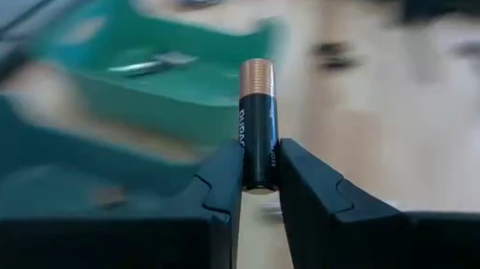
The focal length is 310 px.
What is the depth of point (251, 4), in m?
0.494
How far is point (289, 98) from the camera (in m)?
0.347
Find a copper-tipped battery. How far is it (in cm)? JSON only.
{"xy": [257, 123], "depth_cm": 10.0}
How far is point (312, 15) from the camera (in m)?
0.480
